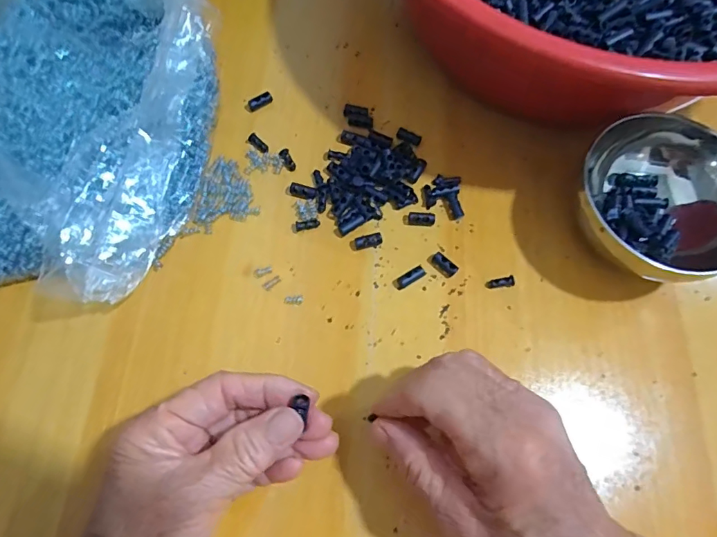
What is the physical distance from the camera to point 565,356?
0.992 ft

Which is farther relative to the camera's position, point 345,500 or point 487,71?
point 487,71

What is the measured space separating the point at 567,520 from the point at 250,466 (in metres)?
0.134

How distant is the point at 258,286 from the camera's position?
31.0cm

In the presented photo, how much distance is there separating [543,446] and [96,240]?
26.0 centimetres

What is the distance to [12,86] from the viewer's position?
12.19 inches

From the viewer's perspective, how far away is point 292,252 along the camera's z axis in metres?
0.320

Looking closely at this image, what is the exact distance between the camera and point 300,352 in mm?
295

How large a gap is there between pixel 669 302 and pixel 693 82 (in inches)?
5.47

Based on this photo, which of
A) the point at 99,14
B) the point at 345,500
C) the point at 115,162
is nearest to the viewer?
the point at 345,500

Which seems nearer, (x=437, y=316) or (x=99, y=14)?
(x=437, y=316)

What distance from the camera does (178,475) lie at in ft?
0.664

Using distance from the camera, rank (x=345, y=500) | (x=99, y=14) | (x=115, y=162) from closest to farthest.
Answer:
1. (x=345, y=500)
2. (x=115, y=162)
3. (x=99, y=14)

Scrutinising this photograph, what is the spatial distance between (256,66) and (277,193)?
0.119 metres

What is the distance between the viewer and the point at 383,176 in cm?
33.5

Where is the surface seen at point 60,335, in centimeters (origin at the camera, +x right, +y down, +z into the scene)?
(-18.5, 4.1, 29.4)

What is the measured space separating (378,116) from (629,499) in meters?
0.299

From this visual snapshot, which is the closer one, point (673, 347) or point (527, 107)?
point (673, 347)

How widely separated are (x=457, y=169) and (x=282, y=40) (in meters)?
0.183

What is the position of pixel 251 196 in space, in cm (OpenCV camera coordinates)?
(-7.5, -5.0, 33.3)

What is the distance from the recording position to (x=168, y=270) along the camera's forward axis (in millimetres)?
312

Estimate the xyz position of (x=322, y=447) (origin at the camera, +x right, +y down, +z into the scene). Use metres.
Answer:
(-0.018, 0.089, 0.236)

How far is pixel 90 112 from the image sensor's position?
31.1 centimetres
